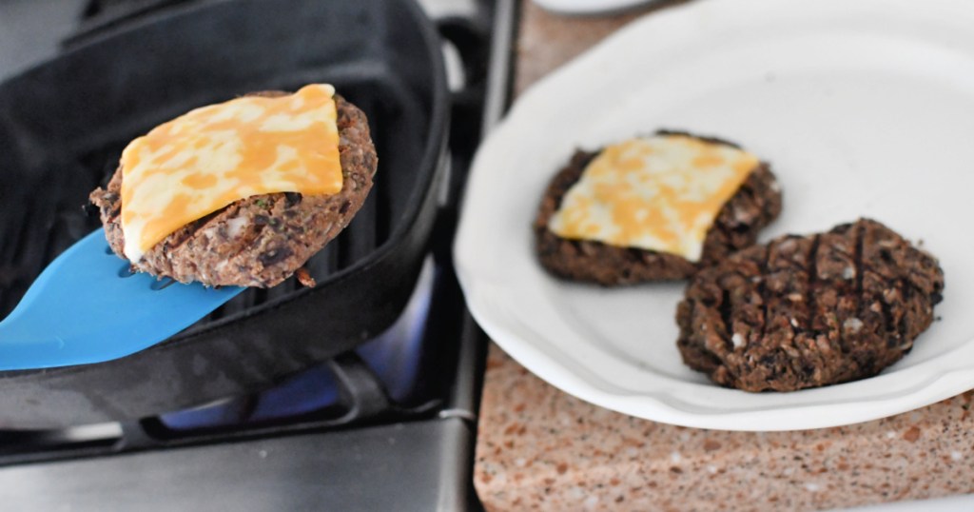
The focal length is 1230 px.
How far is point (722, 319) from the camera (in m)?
0.541
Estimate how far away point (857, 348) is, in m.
0.507
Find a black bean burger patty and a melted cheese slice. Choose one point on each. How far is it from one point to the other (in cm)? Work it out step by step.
Black bean burger patty: pixel (256, 222), depth ≈ 42.0 cm
Melted cheese slice: pixel (227, 161), depth ≈ 42.4 cm
Difference in the image plane ≈ 2.4 cm
Depth difference = 42.4 - 42.0 = 0.4 cm
Total distance = √(difference in the image plane² + depth difference²) = √(2.4² + 0.4²) = 2.4 cm
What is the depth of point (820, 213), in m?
0.614
